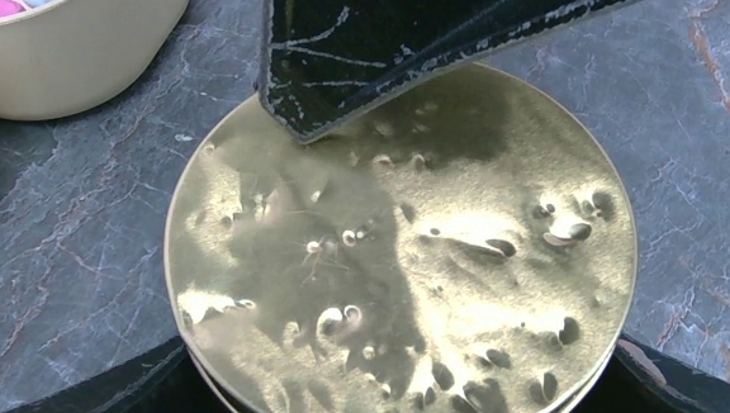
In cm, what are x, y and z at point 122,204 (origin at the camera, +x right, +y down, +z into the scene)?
(-7.5, 0.0, 17.7)

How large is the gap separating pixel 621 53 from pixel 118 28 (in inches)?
7.04

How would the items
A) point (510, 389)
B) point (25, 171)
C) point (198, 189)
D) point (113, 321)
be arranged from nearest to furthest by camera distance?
point (510, 389) < point (198, 189) < point (113, 321) < point (25, 171)

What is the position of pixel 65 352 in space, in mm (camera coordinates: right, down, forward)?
(-80, 40, 151)

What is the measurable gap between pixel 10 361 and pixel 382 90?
12.9 centimetres

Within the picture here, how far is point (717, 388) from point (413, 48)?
2.79 inches

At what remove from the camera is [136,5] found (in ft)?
0.605

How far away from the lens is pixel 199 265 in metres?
0.091

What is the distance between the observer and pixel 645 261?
0.526ft

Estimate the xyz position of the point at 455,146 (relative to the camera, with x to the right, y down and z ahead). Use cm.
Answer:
(1.7, -1.1, 10.0)

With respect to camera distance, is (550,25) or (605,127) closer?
(550,25)

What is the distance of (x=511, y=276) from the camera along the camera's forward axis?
8.6 cm

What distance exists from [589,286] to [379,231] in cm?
3.5

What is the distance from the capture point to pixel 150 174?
18.3 cm

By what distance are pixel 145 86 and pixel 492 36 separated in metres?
0.156

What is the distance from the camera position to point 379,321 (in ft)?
0.273

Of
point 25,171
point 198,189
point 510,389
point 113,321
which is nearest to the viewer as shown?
point 510,389

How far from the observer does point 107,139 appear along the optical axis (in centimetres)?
19.1

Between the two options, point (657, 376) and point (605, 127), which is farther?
point (605, 127)

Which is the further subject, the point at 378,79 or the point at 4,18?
the point at 4,18

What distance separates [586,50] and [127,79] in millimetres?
167

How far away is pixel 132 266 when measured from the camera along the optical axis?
0.165 m

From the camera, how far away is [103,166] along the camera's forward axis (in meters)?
0.185
